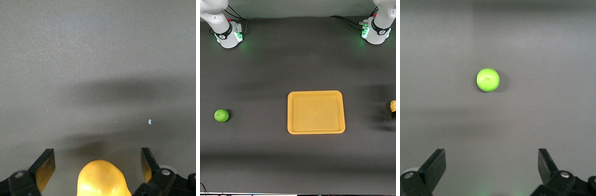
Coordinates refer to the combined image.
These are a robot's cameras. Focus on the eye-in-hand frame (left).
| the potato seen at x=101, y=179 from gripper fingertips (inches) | 0.9 |
